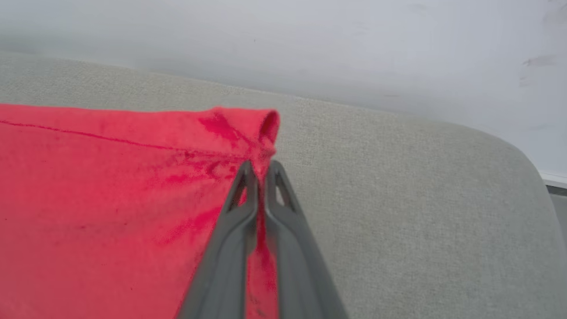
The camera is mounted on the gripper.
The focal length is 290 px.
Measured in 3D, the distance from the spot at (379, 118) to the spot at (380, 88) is 18cm.
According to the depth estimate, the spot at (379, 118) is 38cm from the camera.
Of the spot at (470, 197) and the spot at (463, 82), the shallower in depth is the spot at (470, 197).
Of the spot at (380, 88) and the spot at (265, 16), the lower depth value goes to the spot at (265, 16).
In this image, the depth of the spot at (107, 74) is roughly 37cm.
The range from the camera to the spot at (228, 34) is 47cm.
